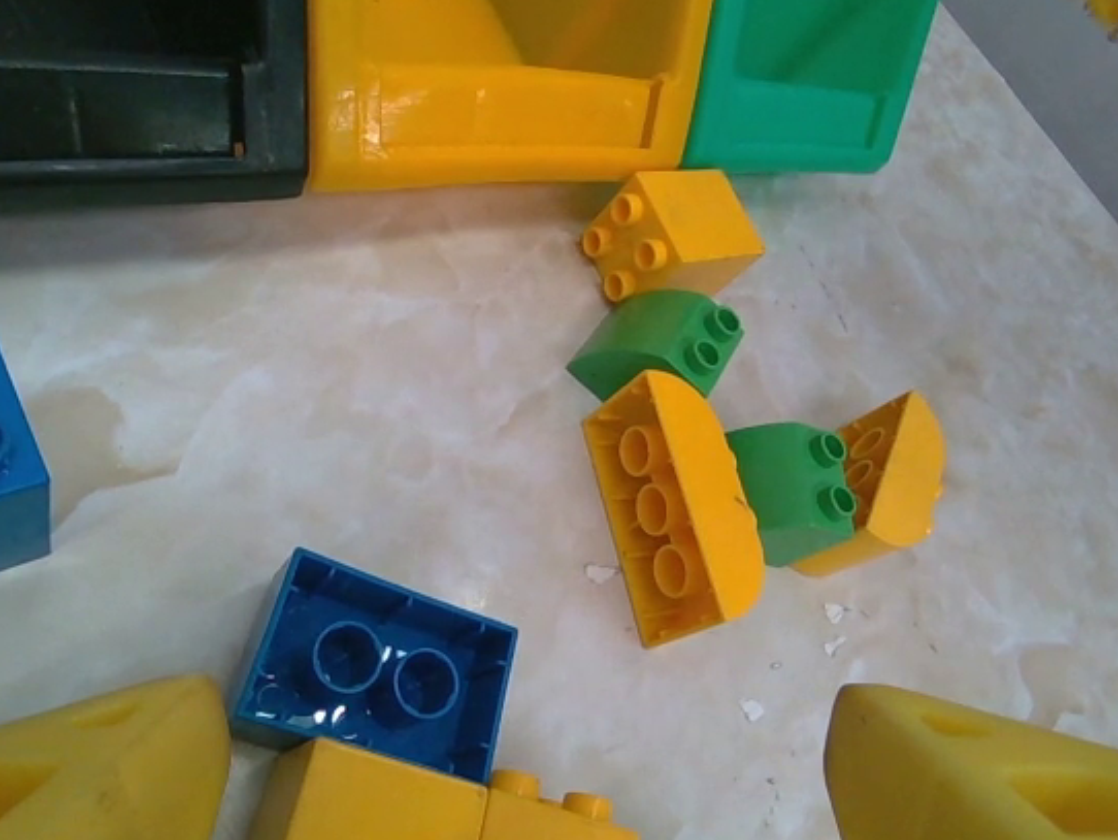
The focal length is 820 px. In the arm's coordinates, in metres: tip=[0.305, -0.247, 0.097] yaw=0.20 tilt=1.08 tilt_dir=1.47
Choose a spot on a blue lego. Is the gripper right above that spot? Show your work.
Blue lego: pixel (362, 661)
Going straight down, the gripper lands at: (376, 776)
Gap right in the image ≈ 0.000 m
Gap up in the image ≈ 0.021 m
Image right, in the arm's axes = (cos(yaw), sin(yaw)) = (cos(0.20), sin(0.20)) = (0.980, 0.199)
Image up, in the arm's axes = (-sin(yaw), cos(yaw)) = (-0.199, 0.980)
Move = gap right × image right + gap up × image up = 0.000 × (0.980, 0.199) + 0.021 × (-0.199, 0.980) = (-0.004, 0.021) m
New position = tip + move = (0.305, -0.247) + (-0.004, 0.021) = (0.301, -0.226) m
Distance to move = √((-0.004)² + 0.021²) = 0.021 m
Lined up (within 0.02 m)? 0.021 ≥ 0.02, so no
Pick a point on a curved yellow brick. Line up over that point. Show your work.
Curved yellow brick: pixel (898, 448)
Going straight down, the gripper lands at: (376, 776)
Gap right in the image ≈ 0.148 m
Gap up in the image ≈ 0.097 m
Image right, in the arm's axes = (cos(yaw), sin(yaw)) = (cos(0.20), sin(0.20)) = (0.980, 0.199)
Image up, in the arm's axes = (-sin(yaw), cos(yaw)) = (-0.199, 0.980)
Move = gap right × image right + gap up × image up = 0.148 × (0.980, 0.199) + 0.097 × (-0.199, 0.980) = (0.126, 0.125) m
New position = tip + move = (0.305, -0.247) + (0.126, 0.125) = (0.431, -0.122) m
Distance to move = √(0.126² + 0.125²) = 0.177 m
Lined up already (within 0.02 m)? 0.177 ≥ 0.02, so no
